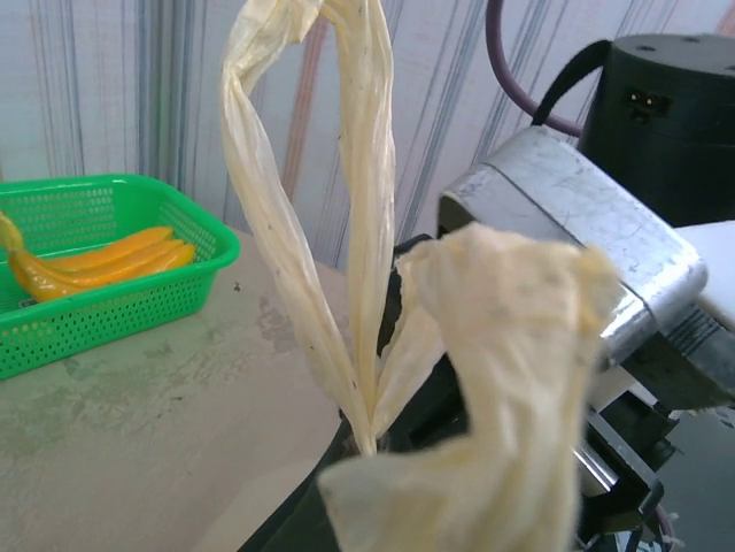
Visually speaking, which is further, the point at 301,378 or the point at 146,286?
the point at 301,378

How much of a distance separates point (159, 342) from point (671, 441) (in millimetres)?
663

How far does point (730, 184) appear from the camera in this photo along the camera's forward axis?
132 mm

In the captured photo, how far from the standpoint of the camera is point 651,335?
0.232ft

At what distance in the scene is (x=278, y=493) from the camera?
398 mm

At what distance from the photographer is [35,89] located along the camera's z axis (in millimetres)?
588

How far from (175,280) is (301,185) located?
0.350m

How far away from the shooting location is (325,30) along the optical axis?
67.1 cm

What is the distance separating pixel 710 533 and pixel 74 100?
96.8cm

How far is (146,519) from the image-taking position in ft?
1.156

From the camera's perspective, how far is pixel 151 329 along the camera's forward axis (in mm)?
531

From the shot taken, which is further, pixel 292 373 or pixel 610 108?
pixel 292 373

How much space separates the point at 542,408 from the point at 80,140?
31.47 inches

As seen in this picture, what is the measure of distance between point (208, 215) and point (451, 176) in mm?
369

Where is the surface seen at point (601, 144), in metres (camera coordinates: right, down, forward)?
(0.080, -0.043, 0.148)

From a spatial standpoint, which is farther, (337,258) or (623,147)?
(337,258)

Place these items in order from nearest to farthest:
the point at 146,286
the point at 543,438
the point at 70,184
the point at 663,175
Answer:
the point at 543,438 → the point at 663,175 → the point at 146,286 → the point at 70,184

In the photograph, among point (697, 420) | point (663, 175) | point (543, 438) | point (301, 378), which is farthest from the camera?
point (697, 420)

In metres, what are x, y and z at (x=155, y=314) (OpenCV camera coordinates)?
(-0.238, 0.048, 0.512)

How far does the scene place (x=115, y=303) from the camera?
454 mm

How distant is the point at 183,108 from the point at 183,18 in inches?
5.60

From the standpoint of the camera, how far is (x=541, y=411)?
0.208 ft

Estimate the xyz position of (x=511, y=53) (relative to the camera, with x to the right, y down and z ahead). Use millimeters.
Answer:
(204, -301, 610)
